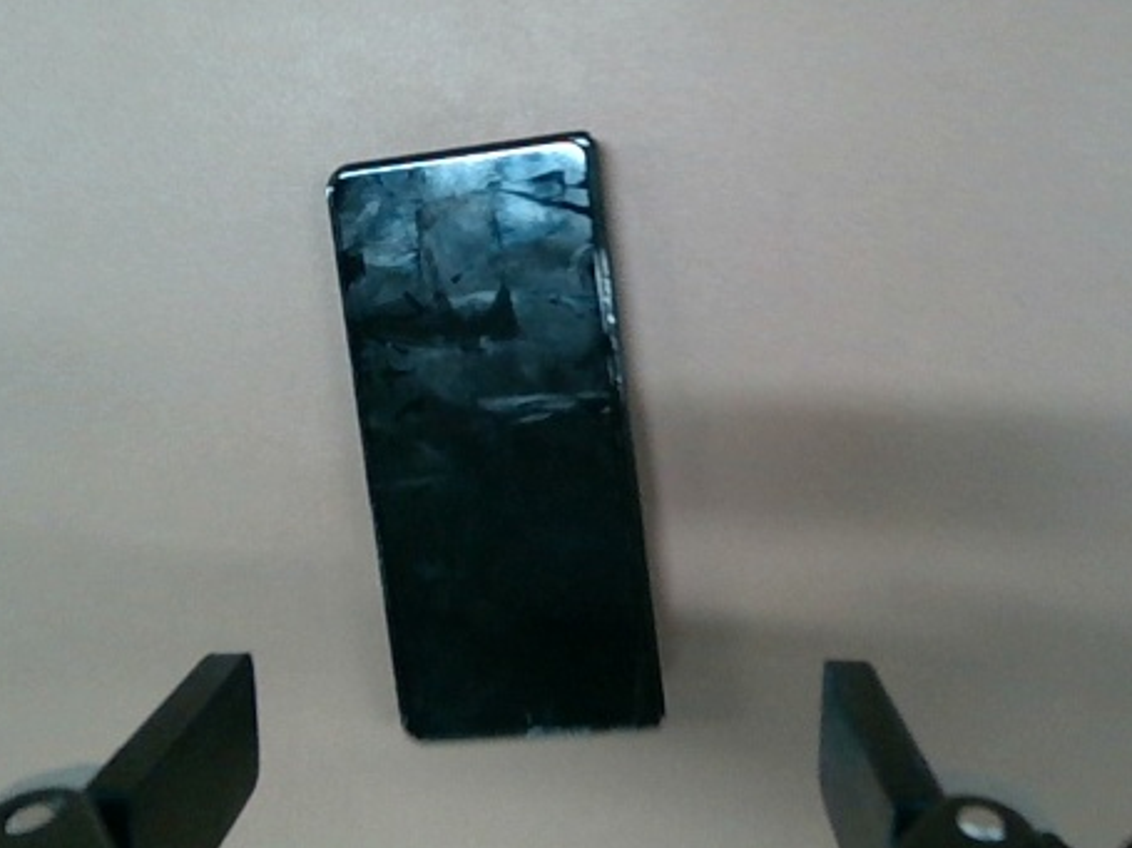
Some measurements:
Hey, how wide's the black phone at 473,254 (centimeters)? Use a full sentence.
The physical width of the black phone at 473,254 comes out to 7.1 centimeters.
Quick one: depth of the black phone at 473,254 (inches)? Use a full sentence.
In camera coordinates, the black phone at 473,254 has a depth of 9.8 inches.
